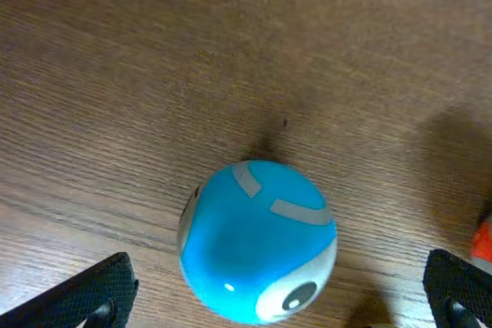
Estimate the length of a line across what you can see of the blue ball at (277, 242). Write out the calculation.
Real size: about 5.4 cm
Edges: (178, 242), (335, 242)
Size in the image = 335 - 178 = 157 px
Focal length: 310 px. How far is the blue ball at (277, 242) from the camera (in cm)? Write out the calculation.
Depth = focal length * real size / size in the image = 310 * 5.4 / 157 = 10.7 cm
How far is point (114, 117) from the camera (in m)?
0.14
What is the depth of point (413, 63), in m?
0.15
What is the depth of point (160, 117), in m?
0.15
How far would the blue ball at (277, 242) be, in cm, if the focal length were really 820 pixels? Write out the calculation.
Depth = focal length * real size / size in the image = 820 * 5.4 / 157 = 28.2 cm
